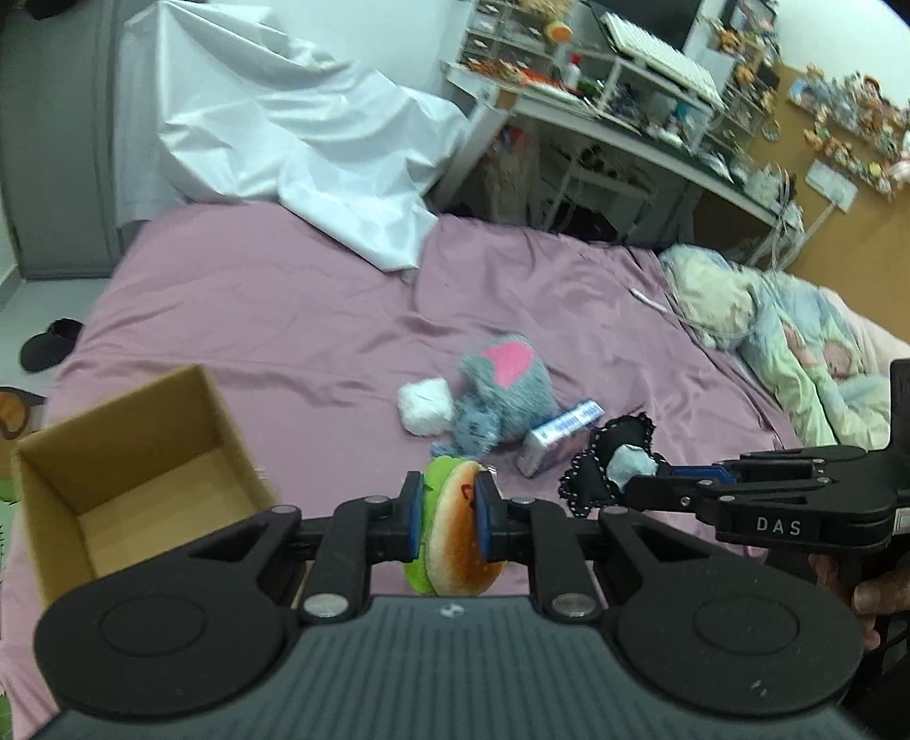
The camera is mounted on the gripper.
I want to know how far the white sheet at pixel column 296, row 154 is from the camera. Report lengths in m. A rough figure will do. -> 0.58 m
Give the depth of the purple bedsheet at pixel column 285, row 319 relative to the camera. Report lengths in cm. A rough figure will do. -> 41 cm
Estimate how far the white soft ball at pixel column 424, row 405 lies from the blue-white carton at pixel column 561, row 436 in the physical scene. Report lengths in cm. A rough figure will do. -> 11 cm
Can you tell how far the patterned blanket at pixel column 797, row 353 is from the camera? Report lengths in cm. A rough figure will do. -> 57 cm
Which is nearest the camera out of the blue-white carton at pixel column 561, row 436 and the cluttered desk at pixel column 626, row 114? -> The blue-white carton
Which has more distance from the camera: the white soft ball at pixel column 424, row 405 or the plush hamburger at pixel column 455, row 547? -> The white soft ball
